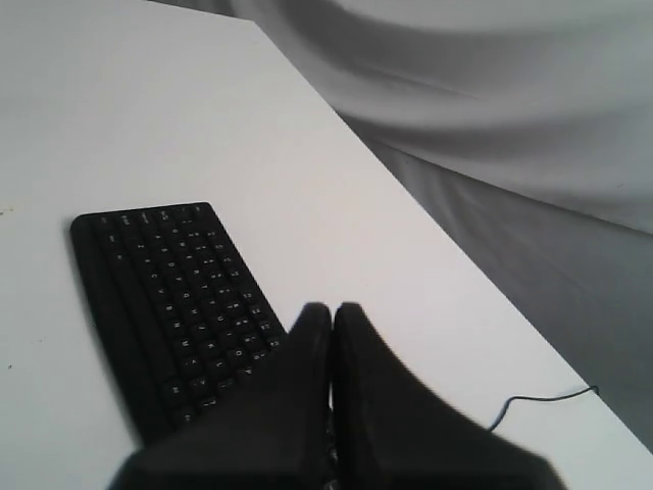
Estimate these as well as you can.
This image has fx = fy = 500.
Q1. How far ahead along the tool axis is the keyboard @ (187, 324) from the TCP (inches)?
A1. Roughly 10.8 inches ahead of the tips.

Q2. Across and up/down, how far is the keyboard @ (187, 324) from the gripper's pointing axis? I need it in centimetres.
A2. You'd move 11.7 centimetres left and 15.7 centimetres down.

